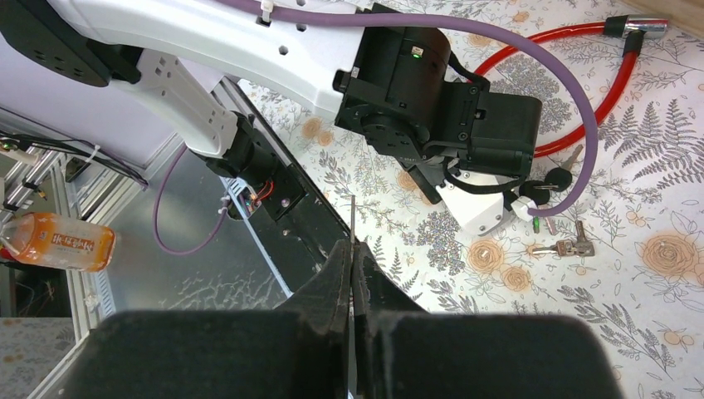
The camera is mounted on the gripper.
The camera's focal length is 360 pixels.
i need the depth for pixel <638, 98>
I need it in mm. Number only. Answer: 402
Quick one: depth of pixel <421, 271>, in mm? Number only. Answer: 452
how much farther is pixel <403, 189> compared to pixel <494, 115>
I need it in mm. Number only. Answer: 245
Would you say pixel <276, 260> is behind pixel <22, 287>, depth-wise, from the camera's view? Answer: nope
Camera-to-pixel <212, 91> range, in mm? Number only. Answer: 798
